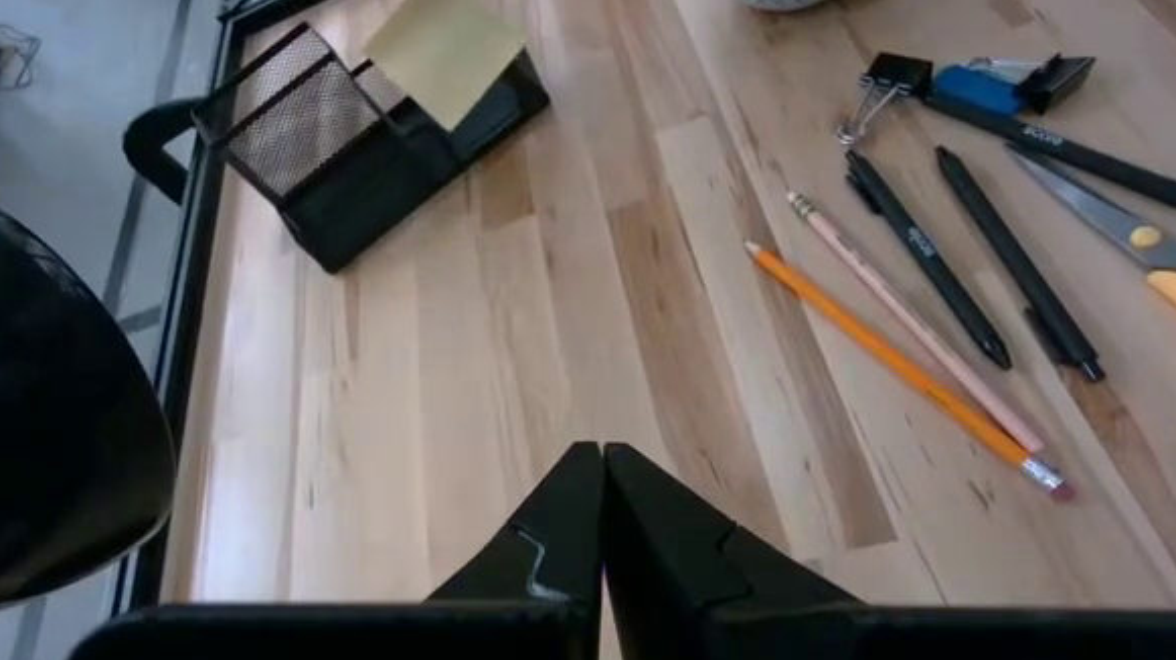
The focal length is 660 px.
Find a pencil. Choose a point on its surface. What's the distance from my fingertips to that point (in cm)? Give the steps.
Where the fingertips would meet: at (613, 476), depth ≈ 11.0 cm
Pencil: at (968, 418), depth ≈ 28.6 cm
Ahead = object depth - fingertip depth = 28.6 - 11.0 = 17.6 cm
Right of the fingertips ≈ 17.3 cm
Down from the fingertips ≈ 0.6 cm
Straight-line distance = sqrt(ahead^2 + right^2 + down^2) = sqrt(17.6^2 + 17.3^2 + 0.6^2) = 24.7 cm
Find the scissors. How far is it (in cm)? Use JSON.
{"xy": [1158, 252], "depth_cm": 29.1}
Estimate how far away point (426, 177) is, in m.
0.47
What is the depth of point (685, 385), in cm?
34.4
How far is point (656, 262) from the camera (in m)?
0.39
